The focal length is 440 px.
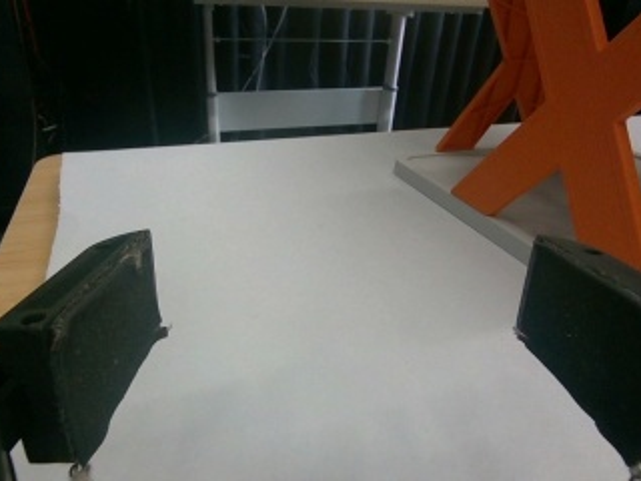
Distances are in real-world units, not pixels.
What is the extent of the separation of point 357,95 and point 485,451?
179.8cm

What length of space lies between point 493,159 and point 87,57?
1.707 metres

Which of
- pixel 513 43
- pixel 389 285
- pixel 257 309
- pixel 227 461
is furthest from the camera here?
pixel 513 43

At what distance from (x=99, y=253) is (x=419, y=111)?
2.408 meters

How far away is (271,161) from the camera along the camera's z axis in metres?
0.379

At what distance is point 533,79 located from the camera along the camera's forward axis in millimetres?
359

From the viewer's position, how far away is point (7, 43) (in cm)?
118.9

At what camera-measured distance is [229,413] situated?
0.504 ft

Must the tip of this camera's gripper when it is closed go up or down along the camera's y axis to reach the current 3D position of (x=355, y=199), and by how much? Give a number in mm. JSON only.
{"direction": "up", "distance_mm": 38}

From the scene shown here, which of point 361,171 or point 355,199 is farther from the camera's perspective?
point 361,171

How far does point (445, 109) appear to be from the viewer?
2354 millimetres

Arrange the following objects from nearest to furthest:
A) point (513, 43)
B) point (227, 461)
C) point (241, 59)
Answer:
point (227, 461)
point (513, 43)
point (241, 59)

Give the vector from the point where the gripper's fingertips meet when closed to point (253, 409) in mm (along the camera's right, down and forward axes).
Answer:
(-28, 54, 42)

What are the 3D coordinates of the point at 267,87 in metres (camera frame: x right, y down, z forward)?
(-0.240, -0.688, 1.942)

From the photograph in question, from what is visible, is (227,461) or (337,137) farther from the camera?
(337,137)

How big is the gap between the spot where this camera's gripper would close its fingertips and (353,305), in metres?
0.101

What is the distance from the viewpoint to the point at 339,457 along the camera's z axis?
14.2cm

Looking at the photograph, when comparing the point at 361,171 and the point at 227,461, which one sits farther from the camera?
the point at 361,171

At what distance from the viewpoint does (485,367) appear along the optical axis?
0.181 m

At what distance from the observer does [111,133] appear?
166.9cm

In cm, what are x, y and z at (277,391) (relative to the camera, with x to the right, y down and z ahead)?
(-1.6, 5.7, 16.3)

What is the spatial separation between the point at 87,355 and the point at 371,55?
2198mm

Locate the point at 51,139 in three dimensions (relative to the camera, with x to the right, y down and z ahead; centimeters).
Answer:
(-93.5, -35.1, 145.4)

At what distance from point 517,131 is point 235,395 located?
20.2 centimetres

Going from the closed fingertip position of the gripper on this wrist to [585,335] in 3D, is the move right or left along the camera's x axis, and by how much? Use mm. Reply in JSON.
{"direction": "right", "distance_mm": 44}

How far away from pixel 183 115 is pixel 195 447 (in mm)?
1798

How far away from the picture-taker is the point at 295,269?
236 mm
